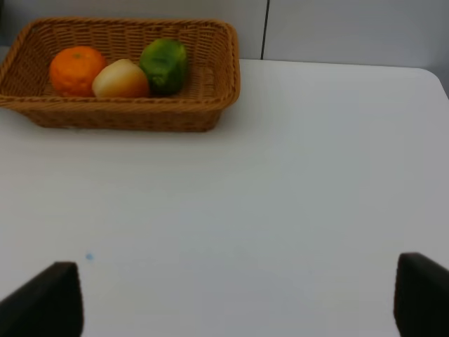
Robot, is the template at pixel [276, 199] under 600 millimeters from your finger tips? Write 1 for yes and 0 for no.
not visible
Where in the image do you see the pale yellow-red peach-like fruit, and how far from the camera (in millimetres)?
[121, 78], 520 millimeters
